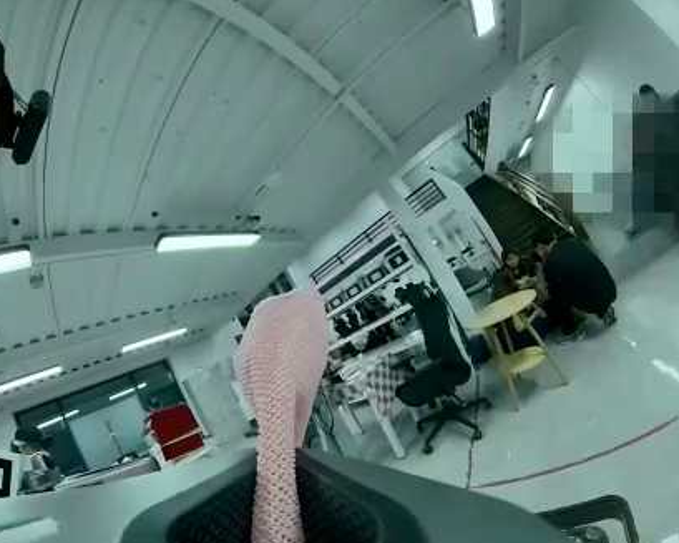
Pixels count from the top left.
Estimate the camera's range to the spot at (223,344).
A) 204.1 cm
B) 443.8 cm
B)

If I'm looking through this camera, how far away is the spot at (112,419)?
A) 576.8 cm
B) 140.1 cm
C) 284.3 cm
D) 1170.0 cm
C)

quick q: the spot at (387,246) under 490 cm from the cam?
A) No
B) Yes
B)

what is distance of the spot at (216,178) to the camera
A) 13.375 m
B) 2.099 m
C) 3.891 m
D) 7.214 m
B)

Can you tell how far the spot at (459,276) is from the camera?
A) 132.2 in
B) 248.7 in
A)

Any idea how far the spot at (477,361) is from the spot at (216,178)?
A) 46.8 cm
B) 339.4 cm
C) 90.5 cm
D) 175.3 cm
B)

